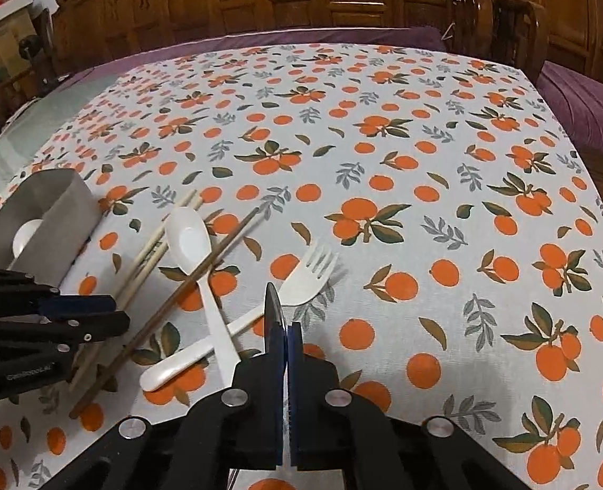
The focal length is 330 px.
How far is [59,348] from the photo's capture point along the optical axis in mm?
125

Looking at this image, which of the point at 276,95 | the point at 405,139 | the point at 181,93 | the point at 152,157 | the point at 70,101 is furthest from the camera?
the point at 70,101

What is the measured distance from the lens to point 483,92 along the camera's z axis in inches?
14.43

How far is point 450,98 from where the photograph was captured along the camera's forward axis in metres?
0.357

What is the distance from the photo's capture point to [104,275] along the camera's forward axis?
0.774 feet

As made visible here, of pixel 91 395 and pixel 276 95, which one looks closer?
pixel 91 395

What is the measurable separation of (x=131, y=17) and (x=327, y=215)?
63.70 inches

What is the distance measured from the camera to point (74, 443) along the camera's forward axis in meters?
0.148

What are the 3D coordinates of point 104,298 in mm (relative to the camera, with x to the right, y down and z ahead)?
(-142, 38, 202)

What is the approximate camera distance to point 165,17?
1.107 meters

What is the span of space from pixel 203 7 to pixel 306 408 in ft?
4.848

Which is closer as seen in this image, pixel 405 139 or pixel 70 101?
pixel 405 139

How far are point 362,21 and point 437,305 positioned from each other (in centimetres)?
113.5

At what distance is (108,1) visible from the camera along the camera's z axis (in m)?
1.082

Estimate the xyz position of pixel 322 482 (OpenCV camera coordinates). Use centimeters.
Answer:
(1.2, 12.1, 13.4)

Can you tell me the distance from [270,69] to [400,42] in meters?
0.600

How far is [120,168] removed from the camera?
33.3cm

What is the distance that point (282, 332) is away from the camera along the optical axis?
0.113 meters

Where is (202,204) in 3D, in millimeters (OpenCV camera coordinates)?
(-86, -35, 273)

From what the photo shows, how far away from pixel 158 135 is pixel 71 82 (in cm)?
150.9

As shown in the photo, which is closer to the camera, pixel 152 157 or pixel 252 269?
pixel 252 269

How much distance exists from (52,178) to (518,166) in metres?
0.493

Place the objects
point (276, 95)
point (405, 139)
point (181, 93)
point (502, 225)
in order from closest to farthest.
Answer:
point (502, 225), point (405, 139), point (276, 95), point (181, 93)
